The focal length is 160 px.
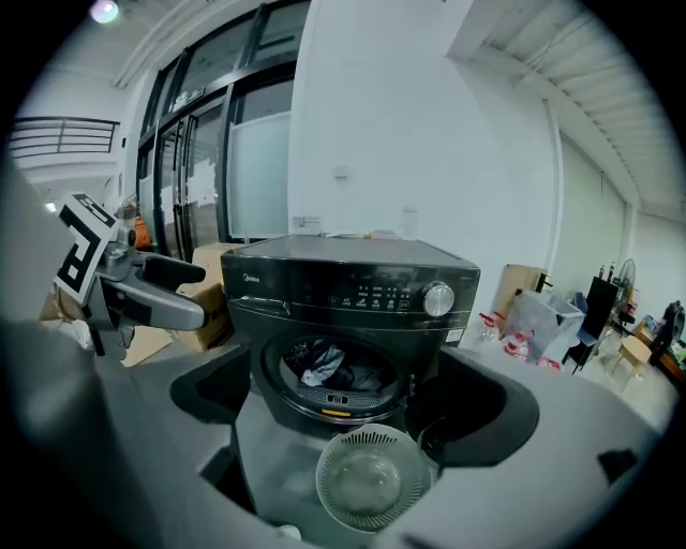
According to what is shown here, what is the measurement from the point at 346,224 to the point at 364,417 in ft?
3.383

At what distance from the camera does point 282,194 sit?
1350 millimetres

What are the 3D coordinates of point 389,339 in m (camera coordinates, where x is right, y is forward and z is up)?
(0.099, 0.324, -0.144)

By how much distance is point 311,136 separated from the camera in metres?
0.899

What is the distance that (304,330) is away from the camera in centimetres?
34.3

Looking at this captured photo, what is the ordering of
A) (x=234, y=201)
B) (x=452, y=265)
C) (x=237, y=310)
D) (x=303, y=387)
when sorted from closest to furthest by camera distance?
1. (x=452, y=265)
2. (x=237, y=310)
3. (x=303, y=387)
4. (x=234, y=201)

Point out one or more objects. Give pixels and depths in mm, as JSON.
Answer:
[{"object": "black washing machine", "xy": [355, 287], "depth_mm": 296}]

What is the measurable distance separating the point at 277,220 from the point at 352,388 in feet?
4.763

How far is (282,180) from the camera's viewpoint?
1310 mm

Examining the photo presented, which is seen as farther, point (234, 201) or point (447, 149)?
point (234, 201)

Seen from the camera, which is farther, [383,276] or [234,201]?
[234,201]

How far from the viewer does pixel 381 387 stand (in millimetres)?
509

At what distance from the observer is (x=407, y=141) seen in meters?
0.832

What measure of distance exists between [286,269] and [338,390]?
497 millimetres

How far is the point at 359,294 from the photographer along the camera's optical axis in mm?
299

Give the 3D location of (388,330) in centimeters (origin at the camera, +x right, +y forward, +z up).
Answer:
(9.3, 31.6, -12.2)

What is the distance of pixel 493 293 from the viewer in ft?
3.431

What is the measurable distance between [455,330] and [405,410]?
28.9 centimetres
